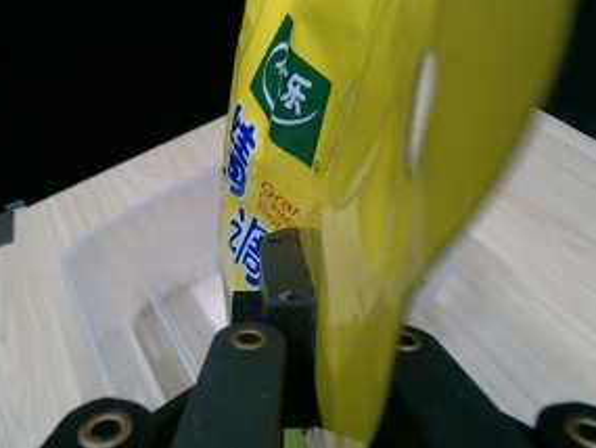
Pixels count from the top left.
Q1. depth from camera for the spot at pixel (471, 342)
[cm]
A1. Its depth is about 32.5 centimetres.

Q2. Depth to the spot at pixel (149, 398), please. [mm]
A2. It's about 310 millimetres away.

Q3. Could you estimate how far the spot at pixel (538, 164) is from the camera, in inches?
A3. The camera is 16.9 inches from the spot at pixel (538, 164).

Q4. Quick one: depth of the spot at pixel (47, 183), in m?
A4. I'd say 0.852 metres.

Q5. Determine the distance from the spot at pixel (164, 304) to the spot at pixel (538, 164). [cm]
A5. It comes to 35.0 centimetres.

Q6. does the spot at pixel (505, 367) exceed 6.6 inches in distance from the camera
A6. yes

